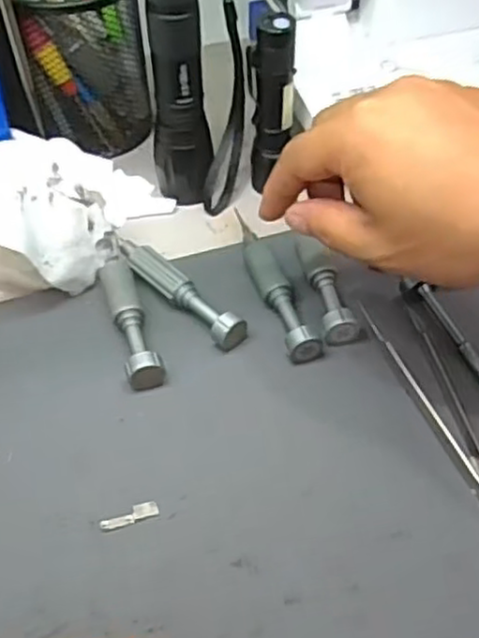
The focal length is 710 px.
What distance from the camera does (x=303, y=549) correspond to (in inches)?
10.81

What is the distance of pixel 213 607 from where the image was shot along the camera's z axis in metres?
0.263

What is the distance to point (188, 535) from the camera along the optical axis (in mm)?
281

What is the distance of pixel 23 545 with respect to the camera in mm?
280

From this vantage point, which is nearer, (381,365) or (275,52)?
(381,365)

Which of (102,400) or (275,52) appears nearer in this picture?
(102,400)

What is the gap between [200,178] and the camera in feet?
1.351

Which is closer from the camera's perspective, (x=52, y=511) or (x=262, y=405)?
(x=52, y=511)

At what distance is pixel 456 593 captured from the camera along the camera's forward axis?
0.856ft

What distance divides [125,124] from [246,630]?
32.0 cm

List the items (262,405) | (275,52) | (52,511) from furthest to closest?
(275,52), (262,405), (52,511)

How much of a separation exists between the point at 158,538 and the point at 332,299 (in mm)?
144

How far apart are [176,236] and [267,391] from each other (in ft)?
0.391

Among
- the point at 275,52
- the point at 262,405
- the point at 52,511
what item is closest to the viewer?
the point at 52,511

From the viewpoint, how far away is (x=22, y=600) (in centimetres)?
26.4

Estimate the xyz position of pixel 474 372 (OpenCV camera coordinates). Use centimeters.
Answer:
(11.1, 2.5, 32.9)

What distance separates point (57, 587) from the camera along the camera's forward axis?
0.878 feet

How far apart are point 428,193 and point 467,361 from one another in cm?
12.1

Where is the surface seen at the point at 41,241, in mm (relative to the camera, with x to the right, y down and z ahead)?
(-91, -35, 338)

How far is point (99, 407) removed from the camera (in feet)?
1.064

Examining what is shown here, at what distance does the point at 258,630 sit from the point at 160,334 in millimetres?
147

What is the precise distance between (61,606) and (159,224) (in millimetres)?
223

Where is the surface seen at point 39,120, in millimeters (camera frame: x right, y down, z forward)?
(-114, -113, 427)
